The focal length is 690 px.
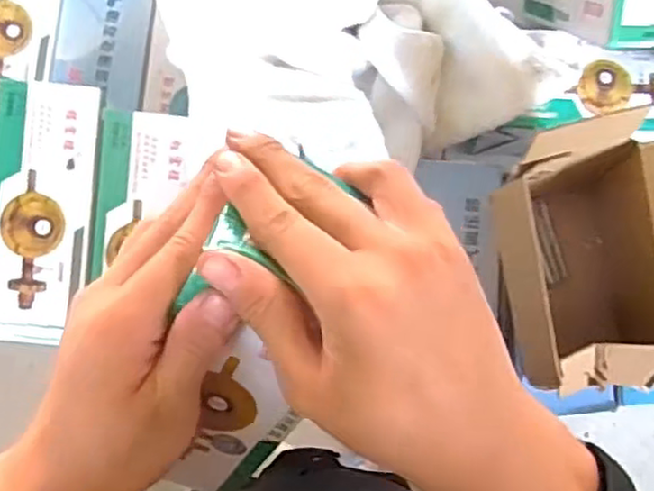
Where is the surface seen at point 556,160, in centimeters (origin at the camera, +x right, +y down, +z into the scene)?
(14.9, -5.2, 44.0)

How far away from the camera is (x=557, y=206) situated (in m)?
0.519

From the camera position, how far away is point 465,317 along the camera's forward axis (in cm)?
25.3

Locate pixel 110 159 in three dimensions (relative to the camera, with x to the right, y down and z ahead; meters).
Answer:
(-0.157, -0.059, 0.548)

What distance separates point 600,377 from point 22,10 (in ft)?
1.833

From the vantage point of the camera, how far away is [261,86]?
1.698 ft

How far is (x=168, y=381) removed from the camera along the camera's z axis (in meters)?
0.277

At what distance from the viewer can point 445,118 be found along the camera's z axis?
52.6 centimetres

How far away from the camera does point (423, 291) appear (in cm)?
23.8

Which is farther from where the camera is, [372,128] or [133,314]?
[372,128]

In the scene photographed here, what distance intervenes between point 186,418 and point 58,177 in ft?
1.020

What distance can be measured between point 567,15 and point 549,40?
2.3cm

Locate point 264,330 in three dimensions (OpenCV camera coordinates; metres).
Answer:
(-0.022, 0.032, 0.251)

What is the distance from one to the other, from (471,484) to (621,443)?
4.353 feet

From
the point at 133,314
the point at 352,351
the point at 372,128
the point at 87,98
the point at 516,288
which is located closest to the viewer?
the point at 352,351

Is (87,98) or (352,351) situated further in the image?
(87,98)

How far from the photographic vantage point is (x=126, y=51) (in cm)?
64.1

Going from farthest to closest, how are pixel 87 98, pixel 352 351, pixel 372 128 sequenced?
pixel 87 98
pixel 372 128
pixel 352 351

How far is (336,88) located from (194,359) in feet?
0.920

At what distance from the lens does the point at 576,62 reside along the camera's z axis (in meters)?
0.511

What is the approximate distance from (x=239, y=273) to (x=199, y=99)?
12.04 inches

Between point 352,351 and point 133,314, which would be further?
point 133,314

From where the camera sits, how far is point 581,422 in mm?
1368
